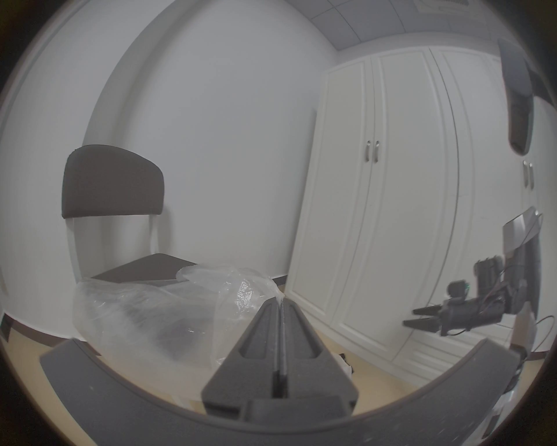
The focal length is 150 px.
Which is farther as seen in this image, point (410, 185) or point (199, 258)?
point (199, 258)

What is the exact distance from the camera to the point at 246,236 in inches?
38.06

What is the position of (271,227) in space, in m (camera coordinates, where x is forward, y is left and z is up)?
(1.090, 0.049, -0.027)

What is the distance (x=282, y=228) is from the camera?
116.4 centimetres

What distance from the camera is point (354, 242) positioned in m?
0.688

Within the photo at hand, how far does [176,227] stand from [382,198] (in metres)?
1.005

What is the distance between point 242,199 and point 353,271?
739 millimetres

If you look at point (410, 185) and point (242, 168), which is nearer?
point (410, 185)

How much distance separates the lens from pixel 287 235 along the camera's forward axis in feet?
3.981

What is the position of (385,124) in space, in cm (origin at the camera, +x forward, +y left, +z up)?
(55.1, -53.0, 48.7)

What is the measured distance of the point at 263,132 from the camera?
87.2 centimetres

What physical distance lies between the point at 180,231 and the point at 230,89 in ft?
2.768

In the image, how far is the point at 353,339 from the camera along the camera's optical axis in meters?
0.620

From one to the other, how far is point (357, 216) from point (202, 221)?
2.640 feet

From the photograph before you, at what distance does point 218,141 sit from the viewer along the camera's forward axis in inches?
28.19

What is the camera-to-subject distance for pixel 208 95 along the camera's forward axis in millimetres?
601

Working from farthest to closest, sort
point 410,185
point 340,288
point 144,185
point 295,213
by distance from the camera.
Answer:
point 295,213 → point 340,288 → point 410,185 → point 144,185

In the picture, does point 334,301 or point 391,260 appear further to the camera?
point 334,301

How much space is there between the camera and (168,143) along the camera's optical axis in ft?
1.835

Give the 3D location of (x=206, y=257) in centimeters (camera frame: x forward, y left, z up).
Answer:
(81.3, 41.8, -19.9)

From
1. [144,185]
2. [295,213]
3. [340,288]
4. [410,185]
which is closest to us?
[144,185]

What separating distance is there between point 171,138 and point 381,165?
1.002 metres

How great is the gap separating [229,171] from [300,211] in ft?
2.197
